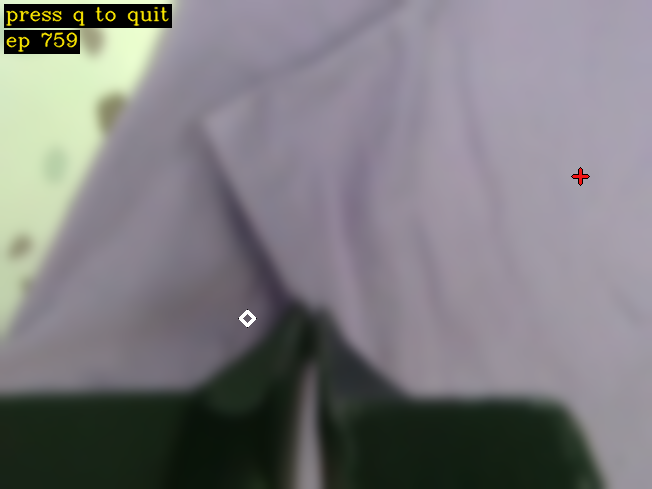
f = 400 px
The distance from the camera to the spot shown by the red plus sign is 21.1 cm.
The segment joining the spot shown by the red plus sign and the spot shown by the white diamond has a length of 18.8 cm.
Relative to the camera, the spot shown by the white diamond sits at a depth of 18.1 cm.
